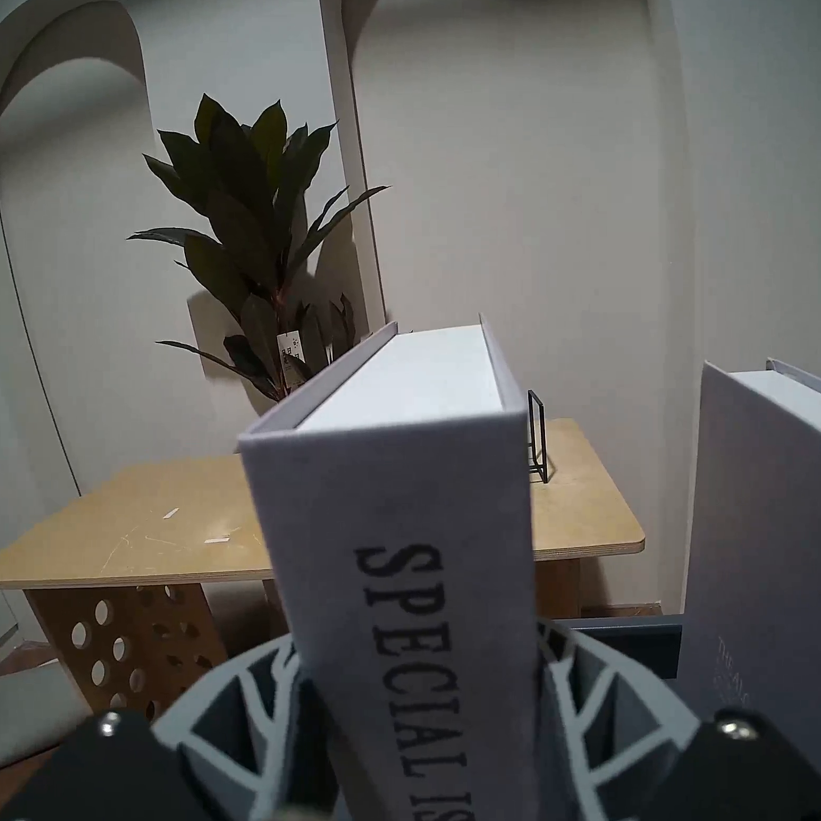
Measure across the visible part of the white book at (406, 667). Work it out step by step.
True size ≈ 4.4 cm
Edge pixels: (307, 672), (537, 662)
Size in the image = √((537 - 307)² + (672 - 662)²) = 230 px
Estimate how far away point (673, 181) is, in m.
1.172
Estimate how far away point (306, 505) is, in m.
0.082
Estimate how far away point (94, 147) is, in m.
1.335
